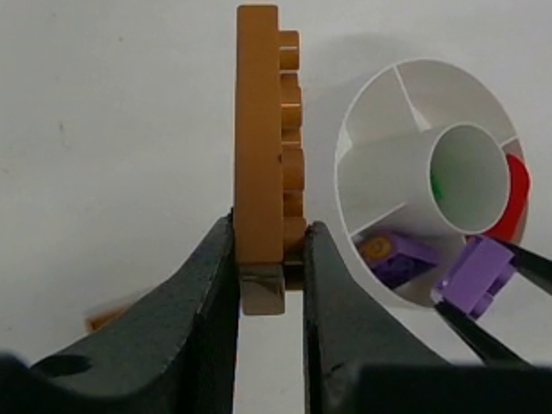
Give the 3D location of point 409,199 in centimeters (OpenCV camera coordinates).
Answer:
(7.4, -0.4, 38.6)

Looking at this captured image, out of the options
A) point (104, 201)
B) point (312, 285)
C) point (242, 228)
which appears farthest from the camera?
point (104, 201)

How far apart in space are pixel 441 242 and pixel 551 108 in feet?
0.84

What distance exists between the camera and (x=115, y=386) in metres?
0.07

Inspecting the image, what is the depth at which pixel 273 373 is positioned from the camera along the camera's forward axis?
1.489 ft

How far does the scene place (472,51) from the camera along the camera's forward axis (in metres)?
0.56

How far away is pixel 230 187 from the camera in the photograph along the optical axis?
1.467 feet

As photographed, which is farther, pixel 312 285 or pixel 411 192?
pixel 411 192

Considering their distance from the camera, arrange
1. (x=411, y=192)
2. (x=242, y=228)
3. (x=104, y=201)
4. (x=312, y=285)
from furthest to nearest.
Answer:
(x=104, y=201), (x=411, y=192), (x=242, y=228), (x=312, y=285)

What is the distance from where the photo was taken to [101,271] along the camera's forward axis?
406mm

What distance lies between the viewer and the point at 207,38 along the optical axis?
17.54 inches

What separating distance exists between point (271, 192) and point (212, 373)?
0.167 feet

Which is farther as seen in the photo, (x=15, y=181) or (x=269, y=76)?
(x=15, y=181)

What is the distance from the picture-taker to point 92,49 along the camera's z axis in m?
0.41

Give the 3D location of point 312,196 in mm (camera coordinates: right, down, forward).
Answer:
(21, -7, 395)

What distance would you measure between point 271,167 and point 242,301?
0.03 m

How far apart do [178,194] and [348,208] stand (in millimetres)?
105

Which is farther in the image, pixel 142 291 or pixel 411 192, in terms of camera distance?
pixel 142 291

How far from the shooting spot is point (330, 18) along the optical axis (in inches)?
19.36

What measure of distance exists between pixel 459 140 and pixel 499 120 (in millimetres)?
49

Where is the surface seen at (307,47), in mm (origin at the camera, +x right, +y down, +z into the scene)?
(22, -111, 481)

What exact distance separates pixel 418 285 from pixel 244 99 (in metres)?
0.29

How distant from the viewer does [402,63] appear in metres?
0.40
